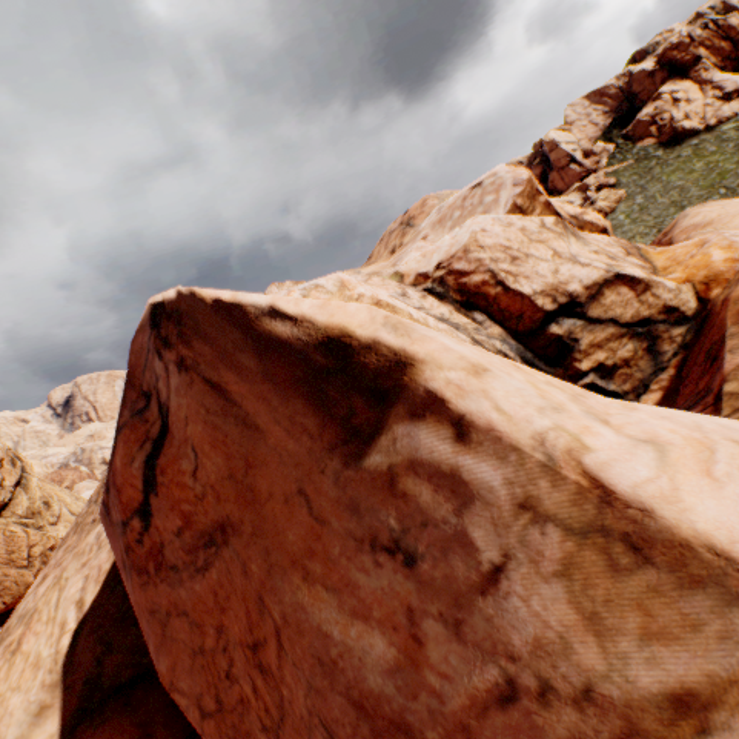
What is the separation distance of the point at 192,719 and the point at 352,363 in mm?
6910

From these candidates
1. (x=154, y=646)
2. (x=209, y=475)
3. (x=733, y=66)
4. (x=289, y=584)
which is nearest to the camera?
(x=289, y=584)

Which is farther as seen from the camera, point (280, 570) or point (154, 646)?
point (154, 646)

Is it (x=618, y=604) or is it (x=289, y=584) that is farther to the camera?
(x=289, y=584)

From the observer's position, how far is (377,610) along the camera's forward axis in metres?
4.32

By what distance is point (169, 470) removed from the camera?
20.7 ft

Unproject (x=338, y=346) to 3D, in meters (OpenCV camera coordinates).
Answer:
(-0.30, -0.20, 4.46)

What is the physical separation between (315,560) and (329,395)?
64.9 inches

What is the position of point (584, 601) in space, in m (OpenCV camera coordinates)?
(1.51, 1.67, 3.58)

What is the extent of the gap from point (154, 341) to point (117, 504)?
3.15 m

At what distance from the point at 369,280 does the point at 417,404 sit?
14003mm

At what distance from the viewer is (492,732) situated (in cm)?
381

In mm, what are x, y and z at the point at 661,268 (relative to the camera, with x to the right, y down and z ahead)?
(10457, -3608, 19011)

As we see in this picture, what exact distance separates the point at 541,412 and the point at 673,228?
2949cm

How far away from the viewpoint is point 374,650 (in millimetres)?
4335

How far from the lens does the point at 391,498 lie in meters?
4.23

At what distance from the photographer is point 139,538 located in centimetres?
719

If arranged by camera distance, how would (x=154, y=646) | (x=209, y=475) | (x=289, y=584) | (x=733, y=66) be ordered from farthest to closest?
(x=733, y=66), (x=154, y=646), (x=209, y=475), (x=289, y=584)

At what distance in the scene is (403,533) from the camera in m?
4.17

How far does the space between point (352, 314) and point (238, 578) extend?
348 centimetres

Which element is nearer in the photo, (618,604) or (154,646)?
(618,604)

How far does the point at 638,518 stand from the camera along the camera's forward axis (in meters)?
3.47

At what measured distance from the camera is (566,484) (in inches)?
144
